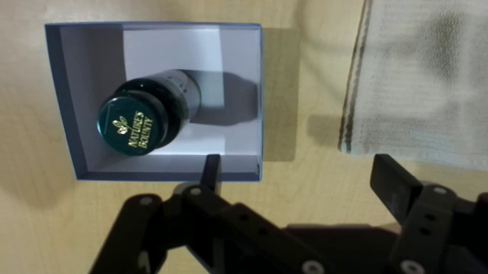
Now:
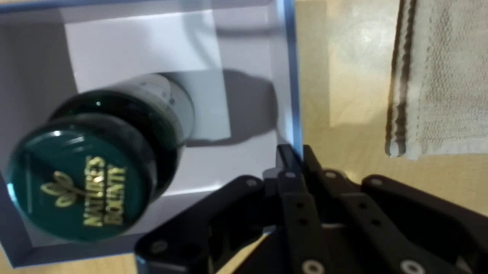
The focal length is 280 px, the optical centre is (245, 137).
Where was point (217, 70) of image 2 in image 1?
[219, 72]
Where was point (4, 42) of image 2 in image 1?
[88, 40]
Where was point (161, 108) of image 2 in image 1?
[177, 93]
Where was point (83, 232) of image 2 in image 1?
[126, 149]
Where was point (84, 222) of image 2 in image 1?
[128, 143]
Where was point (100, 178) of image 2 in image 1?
[140, 122]
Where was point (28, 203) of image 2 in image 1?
[104, 129]
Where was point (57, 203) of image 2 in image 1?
[118, 131]
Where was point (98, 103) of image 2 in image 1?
[141, 85]
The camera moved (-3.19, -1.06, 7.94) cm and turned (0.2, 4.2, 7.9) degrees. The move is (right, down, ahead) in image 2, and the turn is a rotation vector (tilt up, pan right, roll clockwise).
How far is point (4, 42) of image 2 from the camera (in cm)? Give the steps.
Same point in image 1: (88, 40)
Lens distortion: small
Without the rotation = (88, 40) rotated by (-0.2, -4.2, -7.9) degrees = (47, 62)
Disparity in x = 47 - 4 = 43 px
Pixels from centre = 47 - 245 = -198 px
Depth = (focal length * move right - pixels from centre * move ahead) / disparity = (280 * (-3.19) - (-198) * 7.94) / 43 = (-893.2 - (-1572.12)) / 43 = 678.92 / 43 = 15.8 cm
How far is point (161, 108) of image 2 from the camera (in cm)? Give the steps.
Same point in image 1: (177, 93)
Lens distortion: small
Without the rotation = (177, 93) rotated by (-0.2, -4.2, -7.9) degrees = (149, 104)
Disparity in x = 149 - 161 = -12 px
Pixels from centre = 149 - 245 = -96 px
Depth = (focal length * move right - pixels from centre * move ahead) / disparity = (280 * (-3.19) - (-96) * 7.94) / (-12) = (-893.2 - (-762.24)) / (-12) = -130.96 / (-12) = 10.9 cm
